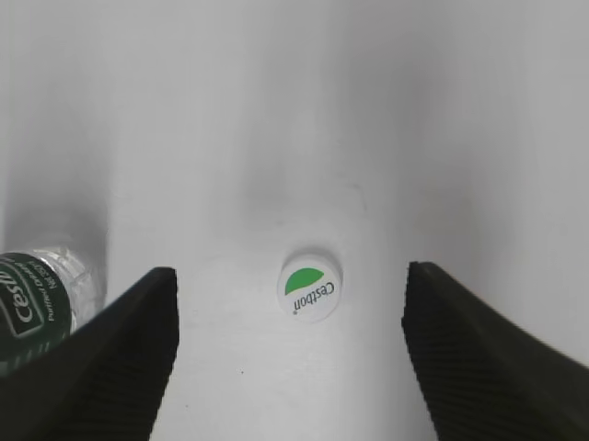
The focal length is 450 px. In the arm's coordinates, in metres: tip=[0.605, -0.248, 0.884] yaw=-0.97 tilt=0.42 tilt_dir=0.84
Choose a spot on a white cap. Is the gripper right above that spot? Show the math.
White cap: pixel (309, 284)
Going straight down, the gripper lands at: (307, 256)
Gap right in the picture ~ 0.001 m
Gap up in the picture ~ -0.011 m
Picture right, in the arm's axes = (cos(yaw), sin(yaw)) = (cos(-0.97), sin(-0.97)) = (0.565, -0.825)
Picture up, in the arm's axes = (-sin(yaw), cos(yaw)) = (0.825, 0.565)
Move = gap right * picture right + gap up * picture up = 0.001 * (0.565, -0.825) + (-0.011) * (0.825, 0.565) = (-0.009, -0.007) m
New position = tip + move = (0.605, -0.248) + (-0.009, -0.007) = (0.596, -0.255) m
Distance to move = sqrt((-0.009)**2 + (-0.007)**2) = 0.011 m
Lined up (within 0.02 m)? 0.011 < 0.02, so yes
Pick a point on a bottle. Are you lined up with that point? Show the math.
Bottle: pixel (51, 293)
Going straight down, the gripper lands at: (307, 256)
Gap right in the picture ~ -0.106 m
Gap up in the picture ~ -0.013 m
Picture right, in the arm's axes = (cos(yaw), sin(yaw)) = (cos(-0.97), sin(-0.97)) = (0.565, -0.825)
Picture up, in the arm's axes = (-sin(yaw), cos(yaw)) = (0.825, 0.565)
Move = gap right * picture right + gap up * picture up = -0.106 * (0.565, -0.825) + (-0.013) * (0.825, 0.565) = (-0.071, 0.080) m
New position = tip + move = (0.605, -0.248) + (-0.071, 0.080) = (0.534, -0.168) m
Distance to move = sqrt((-0.071)**2 + 0.080**2) = 0.107 m
Lined up (within 0.02 m)? 0.107 >= 0.02, so no
